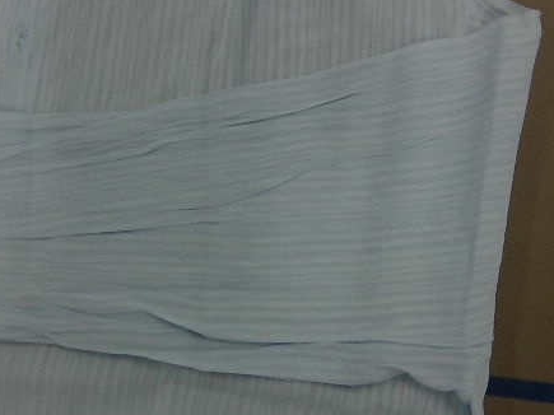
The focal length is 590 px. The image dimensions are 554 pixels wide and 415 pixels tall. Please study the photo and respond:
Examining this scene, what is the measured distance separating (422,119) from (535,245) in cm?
8.8

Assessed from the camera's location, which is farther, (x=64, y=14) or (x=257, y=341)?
(x=64, y=14)

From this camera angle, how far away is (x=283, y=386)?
29.7 centimetres

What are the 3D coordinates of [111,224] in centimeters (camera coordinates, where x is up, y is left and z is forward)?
(-0.9, 8.6, 31.0)

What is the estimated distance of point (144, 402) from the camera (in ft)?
0.990

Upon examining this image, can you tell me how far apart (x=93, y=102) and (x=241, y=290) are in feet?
0.420

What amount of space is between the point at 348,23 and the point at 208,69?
0.080m

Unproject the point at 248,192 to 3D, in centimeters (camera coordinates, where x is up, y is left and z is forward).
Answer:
(0.8, 1.5, 30.9)

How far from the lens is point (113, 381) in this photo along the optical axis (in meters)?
0.302

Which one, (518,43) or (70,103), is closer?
(518,43)

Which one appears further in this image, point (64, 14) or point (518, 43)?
point (64, 14)

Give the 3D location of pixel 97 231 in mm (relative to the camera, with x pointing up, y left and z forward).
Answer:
(-12, 93, 309)

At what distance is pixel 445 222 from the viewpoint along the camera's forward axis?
298mm

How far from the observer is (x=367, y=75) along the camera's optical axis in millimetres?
311

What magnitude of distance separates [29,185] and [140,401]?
0.126 meters

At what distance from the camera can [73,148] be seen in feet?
1.028

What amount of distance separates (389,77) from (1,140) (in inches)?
8.17

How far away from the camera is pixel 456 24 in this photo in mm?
310

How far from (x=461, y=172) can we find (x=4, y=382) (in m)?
0.255

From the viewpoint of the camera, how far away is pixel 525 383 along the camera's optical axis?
0.989ft

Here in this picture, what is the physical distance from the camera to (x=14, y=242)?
31.0cm
